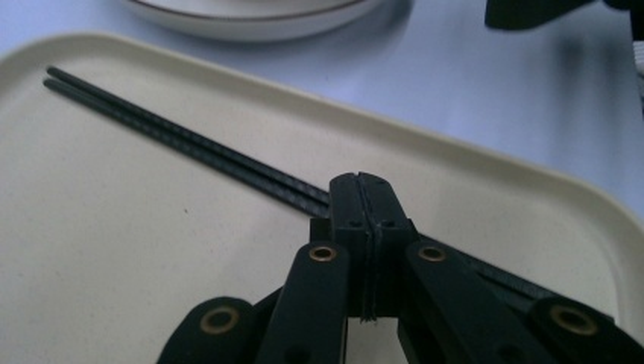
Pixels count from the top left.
Which is at a greater distance from the camera, pixel (383, 172) or the beige tray at (114, 251)? Return JSON.
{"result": "pixel (383, 172)"}
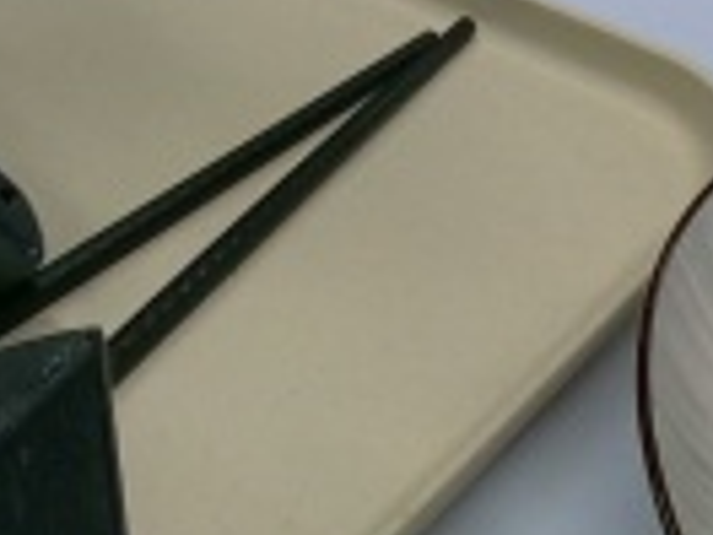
Which is at a greater distance from the camera, pixel (143, 332) or pixel (186, 154)? Return JSON.
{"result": "pixel (186, 154)"}
